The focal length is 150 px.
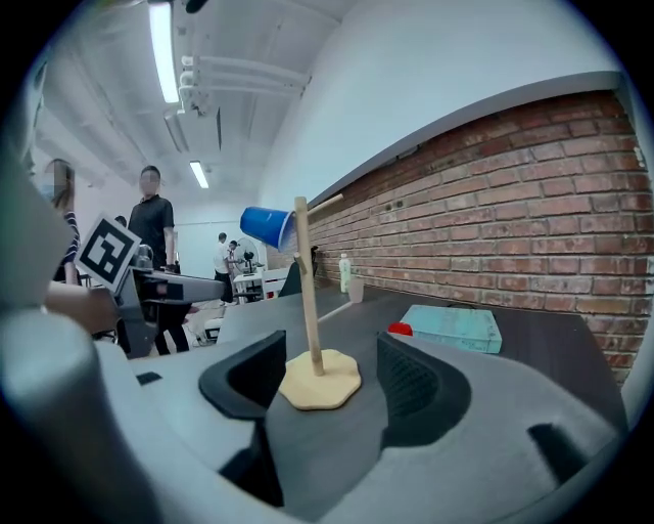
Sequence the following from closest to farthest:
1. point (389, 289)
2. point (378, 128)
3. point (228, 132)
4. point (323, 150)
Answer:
point (378, 128) < point (389, 289) < point (323, 150) < point (228, 132)

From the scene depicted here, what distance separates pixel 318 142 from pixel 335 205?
532 millimetres

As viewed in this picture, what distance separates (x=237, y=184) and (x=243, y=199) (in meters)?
0.616

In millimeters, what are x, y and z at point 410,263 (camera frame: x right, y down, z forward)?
(392, 34, 695)

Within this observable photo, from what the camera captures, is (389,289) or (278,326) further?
(389,289)

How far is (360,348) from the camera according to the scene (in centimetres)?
34.5

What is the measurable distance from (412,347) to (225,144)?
3714 mm

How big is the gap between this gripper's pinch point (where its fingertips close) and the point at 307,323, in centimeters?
16.3

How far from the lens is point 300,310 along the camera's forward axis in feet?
2.103

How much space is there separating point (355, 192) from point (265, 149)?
9.333ft

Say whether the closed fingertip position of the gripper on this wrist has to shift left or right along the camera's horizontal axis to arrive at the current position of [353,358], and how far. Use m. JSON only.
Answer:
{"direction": "right", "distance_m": 0.058}

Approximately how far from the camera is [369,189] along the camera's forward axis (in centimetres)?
87.1

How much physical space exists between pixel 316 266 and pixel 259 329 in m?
0.813

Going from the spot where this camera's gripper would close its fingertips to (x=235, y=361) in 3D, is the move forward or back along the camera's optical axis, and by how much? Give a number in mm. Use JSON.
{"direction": "back", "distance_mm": 56}

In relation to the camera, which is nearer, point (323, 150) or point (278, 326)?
point (278, 326)

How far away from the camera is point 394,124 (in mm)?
509

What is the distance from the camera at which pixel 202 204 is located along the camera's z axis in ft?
12.240

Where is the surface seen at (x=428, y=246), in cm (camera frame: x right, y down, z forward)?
(43.7, -4.6, 60.8)

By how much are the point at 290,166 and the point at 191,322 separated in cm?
301.9

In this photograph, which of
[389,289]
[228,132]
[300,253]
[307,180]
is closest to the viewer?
[300,253]

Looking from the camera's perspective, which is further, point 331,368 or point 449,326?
point 449,326

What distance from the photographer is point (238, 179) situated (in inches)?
143.52

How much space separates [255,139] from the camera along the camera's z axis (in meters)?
2.300

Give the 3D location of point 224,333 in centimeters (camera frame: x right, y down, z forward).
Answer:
(-36.5, 26.6, 44.2)

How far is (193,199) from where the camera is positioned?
11.836 feet

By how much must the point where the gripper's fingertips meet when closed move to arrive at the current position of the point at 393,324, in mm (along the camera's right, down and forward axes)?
(145, 93, 193)

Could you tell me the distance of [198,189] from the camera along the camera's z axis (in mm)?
3634
